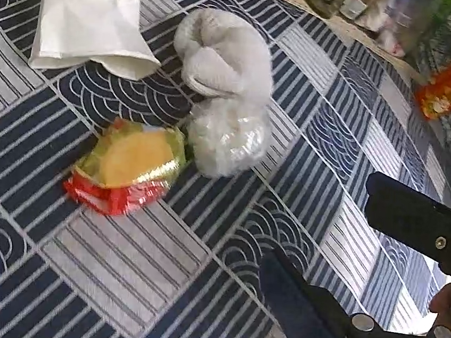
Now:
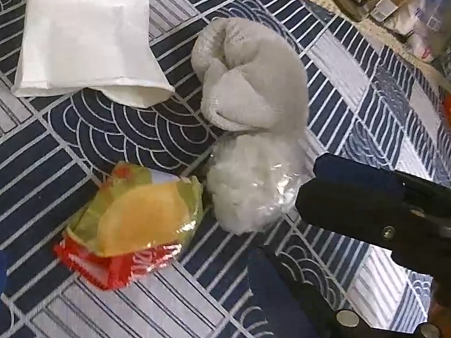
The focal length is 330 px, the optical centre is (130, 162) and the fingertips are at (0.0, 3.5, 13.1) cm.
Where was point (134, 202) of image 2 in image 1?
[129, 146]
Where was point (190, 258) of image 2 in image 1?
[176, 201]
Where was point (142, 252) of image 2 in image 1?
[137, 185]
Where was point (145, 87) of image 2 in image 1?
[138, 58]
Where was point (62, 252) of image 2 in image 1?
[70, 187]
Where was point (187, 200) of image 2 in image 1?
[172, 146]
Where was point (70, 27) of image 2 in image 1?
[77, 11]
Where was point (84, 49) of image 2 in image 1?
[89, 28]
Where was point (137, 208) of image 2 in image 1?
[131, 150]
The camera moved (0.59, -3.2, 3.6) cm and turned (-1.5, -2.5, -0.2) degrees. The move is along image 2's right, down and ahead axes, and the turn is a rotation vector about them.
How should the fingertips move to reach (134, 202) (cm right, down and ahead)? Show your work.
In image 1: (129, 146)
Lens distortion: small
Without the rotation = (129, 146) rotated by (1.5, 2.5, 0.2) degrees = (143, 137)
Shift in y = 137 - 202 = -65 px
Pixels from centre = 137 - 162 = -25 px
Depth = (focal length · move down - pixels from centre · move ahead) / shift = (330 · (-3.2) - (-25) · 3.6) / (-65) = (-1056 - (-90)) / (-65) = -966 / (-65) = 14.9 cm
Right of the camera = (x - centre x) · depth / focal length = (134 - 130) · 14.9 / 330 = 0.2 cm
Down from the camera = (y - centre y) · depth / focal length = (202 - 162) · 14.9 / 330 = 1.8 cm
From the fingertips = (right, down, depth) - fingertips = (0.2, 1.8, 14.9) - (0.0, 3.5, 13.1) = (0.2, -1.7, 1.8) cm
If I closed now, would that point be between the fingertips? no
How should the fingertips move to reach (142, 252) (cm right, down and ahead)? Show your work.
In image 1: (137, 185)
Lens distortion: small
Without the rotation = (137, 185) rotated by (1.5, 2.5, 0.2) degrees = (151, 176)
Shift in y = 176 - 252 = -76 px
Pixels from centre = 176 - 162 = 14 px
Depth = (focal length · move down - pixels from centre · move ahead) / shift = (330 · (-3.2) - 14 · 3.6) / (-76) = (-1056 - 50.4) / (-76) = -1106.4 / (-76) = 14.6 cm
Right of the camera = (x - centre x) · depth / focal length = (142 - 130) · 14.6 / 330 = 0.5 cm
Down from the camera = (y - centre y) · depth / focal length = (252 - 162) · 14.6 / 330 = 4.0 cm
From the fingertips = (right, down, depth) - fingertips = (0.5, 4.0, 14.6) - (0.0, 3.5, 13.1) = (0.5, 0.5, 1.5) cm
If I closed now, would that point be between the fingertips? maybe
